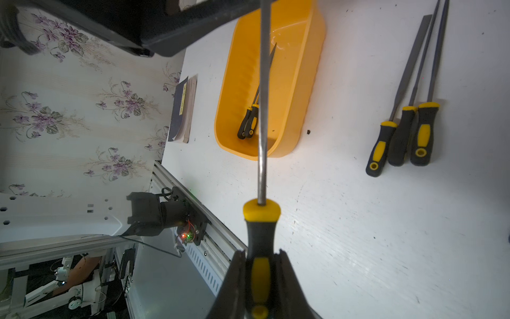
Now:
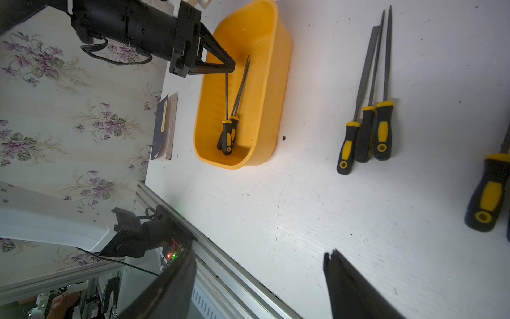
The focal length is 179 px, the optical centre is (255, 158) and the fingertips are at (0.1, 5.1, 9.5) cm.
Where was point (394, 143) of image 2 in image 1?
[434, 148]
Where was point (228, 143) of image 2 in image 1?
[249, 132]
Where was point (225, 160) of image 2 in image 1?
[245, 150]
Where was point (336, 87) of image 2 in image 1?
[372, 82]
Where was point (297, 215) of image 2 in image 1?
[316, 212]
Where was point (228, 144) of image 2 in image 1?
[248, 133]
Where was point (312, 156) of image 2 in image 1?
[338, 153]
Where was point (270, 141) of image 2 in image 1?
[293, 133]
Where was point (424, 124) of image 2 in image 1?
[473, 130]
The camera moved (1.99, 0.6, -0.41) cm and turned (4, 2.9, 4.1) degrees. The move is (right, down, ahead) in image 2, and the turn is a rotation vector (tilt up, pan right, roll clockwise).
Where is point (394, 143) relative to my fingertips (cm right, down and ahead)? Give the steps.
Same point in image 1: (434, 148)
Lens distortion: small
Corrected for the turn = (434, 148) rotated by (-4, -2.9, -4.1) degrees = (415, 149)
Shift in x = 415 - 394 = 21 px
Pixels from centre = 415 - 255 = 160 px
Depth = (focal length * move right - pixels from centre * move ahead) / shift = (179 * 1.99 - 160 * (-0.41)) / 21 = (356.21 - (-65.6)) / 21 = 421.81 / 21 = 20.1 cm
Right of the camera = (x - centre x) * depth / focal length = (394 - 255) * 20.1 / 179 = 15.6 cm
Down from the camera = (y - centre y) * depth / focal length = (143 - 158) * 20.1 / 179 = -1.7 cm
Offset = (right, down, depth) - fingertips = (15.6, -1.7, 20.1) - (0.1, 5.1, 9.5) = (15.5, -6.8, 10.6) cm
Between the fingers? no
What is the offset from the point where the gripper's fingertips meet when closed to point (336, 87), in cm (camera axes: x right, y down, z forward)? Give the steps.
Same point in image 1: (372, 82)
Lens distortion: small
Corrected for the turn = (372, 82) rotated by (-4, -2.9, -4.1) degrees = (352, 91)
Shift in x = 352 - 336 = 16 px
Pixels from centre = 352 - 255 = 97 px
Depth = (focal length * move right - pixels from centre * move ahead) / shift = (179 * 1.99 - 97 * (-0.41)) / 16 = (356.21 - (-39.77)) / 16 = 395.98 / 16 = 24.7 cm
Right of the camera: about 11.3 cm
Down from the camera: about -9.1 cm
Offset = (right, down, depth) - fingertips = (11.3, -9.1, 24.7) - (0.1, 5.1, 9.5) = (11.2, -14.2, 15.2) cm
Between the fingers? no
